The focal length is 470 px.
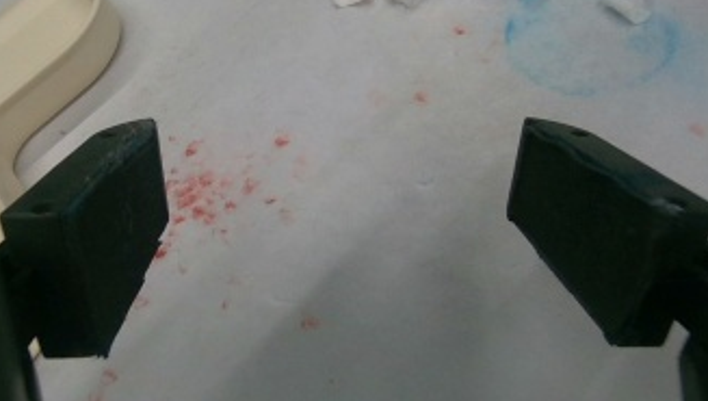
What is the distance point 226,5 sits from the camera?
18.6 centimetres

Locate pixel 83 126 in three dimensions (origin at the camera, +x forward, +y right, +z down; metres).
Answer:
(0.170, -0.104, -0.028)

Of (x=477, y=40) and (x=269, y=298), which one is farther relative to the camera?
(x=477, y=40)

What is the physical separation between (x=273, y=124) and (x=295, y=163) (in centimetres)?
1.8

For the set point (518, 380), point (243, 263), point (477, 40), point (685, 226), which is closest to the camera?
point (685, 226)

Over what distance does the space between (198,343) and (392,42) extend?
0.112 m

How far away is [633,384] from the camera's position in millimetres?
103

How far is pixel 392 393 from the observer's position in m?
0.110

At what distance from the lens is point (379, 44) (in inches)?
6.26

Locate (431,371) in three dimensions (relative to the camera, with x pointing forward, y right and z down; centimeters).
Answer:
(11.0, 1.7, 3.9)

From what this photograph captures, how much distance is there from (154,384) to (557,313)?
101 millimetres

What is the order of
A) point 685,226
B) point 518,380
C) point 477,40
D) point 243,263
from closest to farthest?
point 685,226 < point 518,380 < point 243,263 < point 477,40

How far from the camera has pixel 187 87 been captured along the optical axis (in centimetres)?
16.8

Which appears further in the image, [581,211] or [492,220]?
[492,220]

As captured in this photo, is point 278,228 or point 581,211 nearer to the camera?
point 581,211

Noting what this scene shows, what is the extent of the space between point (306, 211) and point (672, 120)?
3.91 inches

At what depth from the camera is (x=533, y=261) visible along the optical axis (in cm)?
11.7

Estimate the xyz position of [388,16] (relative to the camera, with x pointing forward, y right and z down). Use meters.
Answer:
(0.164, 0.012, -0.065)

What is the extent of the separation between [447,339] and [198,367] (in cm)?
6.3

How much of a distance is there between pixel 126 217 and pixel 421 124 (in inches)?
3.48

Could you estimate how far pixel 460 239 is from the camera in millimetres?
123

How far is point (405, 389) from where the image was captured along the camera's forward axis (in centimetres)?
11.0

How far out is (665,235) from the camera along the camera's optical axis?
7.0 cm
